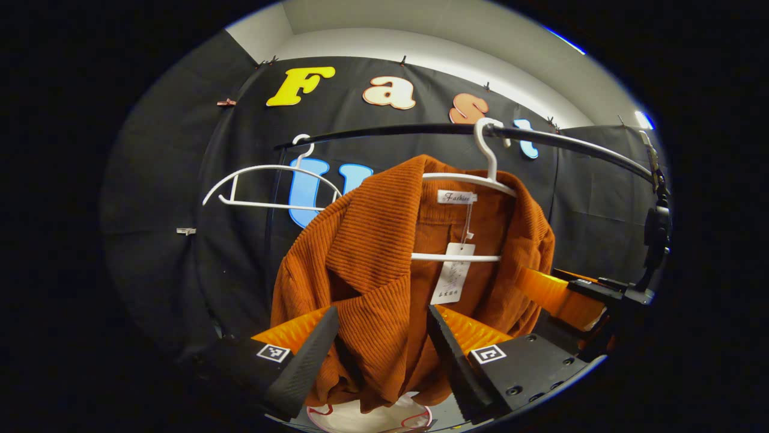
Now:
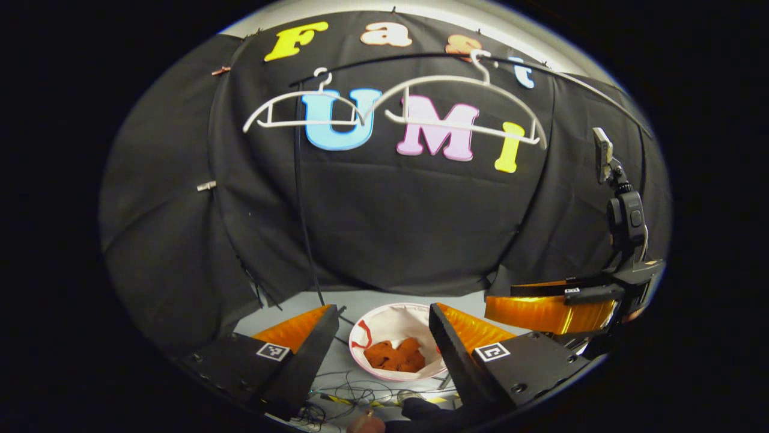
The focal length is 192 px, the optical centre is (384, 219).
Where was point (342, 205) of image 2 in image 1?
hidden
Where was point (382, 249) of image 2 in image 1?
hidden
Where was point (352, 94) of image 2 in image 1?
[342, 169]
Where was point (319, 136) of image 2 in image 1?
[300, 210]
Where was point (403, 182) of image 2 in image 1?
hidden
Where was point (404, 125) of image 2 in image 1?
hidden
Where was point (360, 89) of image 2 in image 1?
[352, 165]
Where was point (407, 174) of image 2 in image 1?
hidden
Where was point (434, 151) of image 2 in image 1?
hidden
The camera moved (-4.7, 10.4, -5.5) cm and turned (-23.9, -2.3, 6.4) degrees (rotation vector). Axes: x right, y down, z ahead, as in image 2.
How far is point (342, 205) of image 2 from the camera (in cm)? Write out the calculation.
Match in image 1: hidden, so can't triangulate
Estimated depth ≈ 87.7 cm
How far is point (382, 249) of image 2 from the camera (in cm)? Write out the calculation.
Match in image 1: hidden, so can't triangulate
Estimated depth ≈ 102.6 cm
